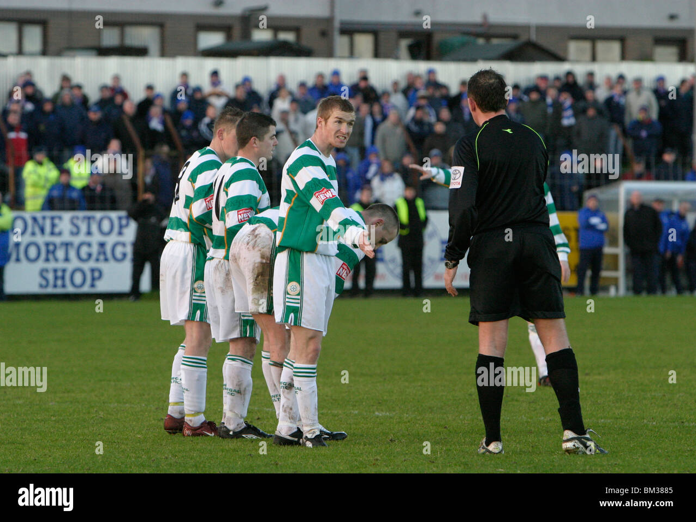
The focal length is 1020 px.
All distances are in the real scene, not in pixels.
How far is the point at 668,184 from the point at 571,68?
7227mm

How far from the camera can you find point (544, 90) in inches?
1028

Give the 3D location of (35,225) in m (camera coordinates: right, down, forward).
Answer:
(-6.47, -0.73, 21.20)

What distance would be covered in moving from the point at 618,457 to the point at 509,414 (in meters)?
1.95

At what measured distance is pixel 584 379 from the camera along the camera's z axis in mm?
10279

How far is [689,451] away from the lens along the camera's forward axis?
6537mm

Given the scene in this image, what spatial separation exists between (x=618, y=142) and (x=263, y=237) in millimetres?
20258

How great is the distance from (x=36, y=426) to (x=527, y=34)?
113 ft

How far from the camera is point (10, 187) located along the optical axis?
2189 centimetres

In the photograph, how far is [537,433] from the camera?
7288 millimetres

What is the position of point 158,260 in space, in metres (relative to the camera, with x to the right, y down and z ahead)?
(-3.93, -0.02, 21.16)

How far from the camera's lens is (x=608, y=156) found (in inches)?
969

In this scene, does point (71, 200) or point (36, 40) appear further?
point (36, 40)

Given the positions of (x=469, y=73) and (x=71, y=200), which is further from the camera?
(x=469, y=73)

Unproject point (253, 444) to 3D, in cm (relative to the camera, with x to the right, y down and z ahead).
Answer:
(-65, 126, 703)

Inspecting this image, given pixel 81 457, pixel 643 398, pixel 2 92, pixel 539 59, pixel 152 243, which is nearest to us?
pixel 81 457

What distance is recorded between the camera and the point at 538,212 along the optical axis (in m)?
6.51

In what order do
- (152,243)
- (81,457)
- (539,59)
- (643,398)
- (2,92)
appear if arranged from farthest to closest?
1. (539,59)
2. (2,92)
3. (152,243)
4. (643,398)
5. (81,457)

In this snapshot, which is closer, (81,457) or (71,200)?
(81,457)

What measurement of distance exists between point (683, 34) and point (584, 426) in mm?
36841

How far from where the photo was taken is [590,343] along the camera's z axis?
44.3 ft

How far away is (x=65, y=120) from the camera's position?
2264cm

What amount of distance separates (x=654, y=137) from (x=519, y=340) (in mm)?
13664
